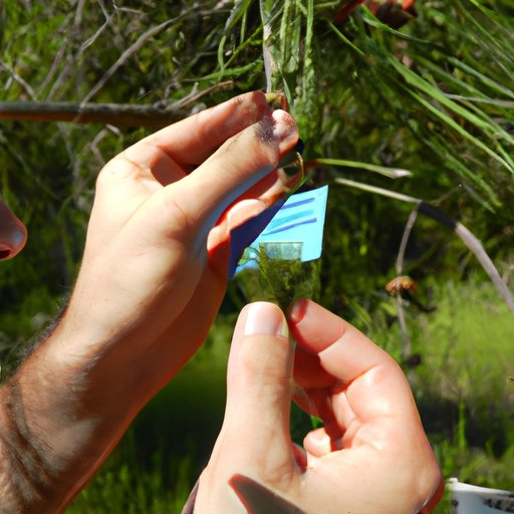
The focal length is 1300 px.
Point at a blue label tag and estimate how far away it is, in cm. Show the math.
Location: (284, 230)
Edge pixels: (230, 256), (325, 209)
Span in the image = sqrt((325 - 230)^2 + (256 - 209)^2) = 106 px
Physical span: about 4.6 cm
Distance = focal length * physical span / span in the image = 1300 * 4.6 / 106 = 56.4 cm
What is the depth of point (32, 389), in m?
0.653
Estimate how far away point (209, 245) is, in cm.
57.5
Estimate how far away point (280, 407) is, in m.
0.493
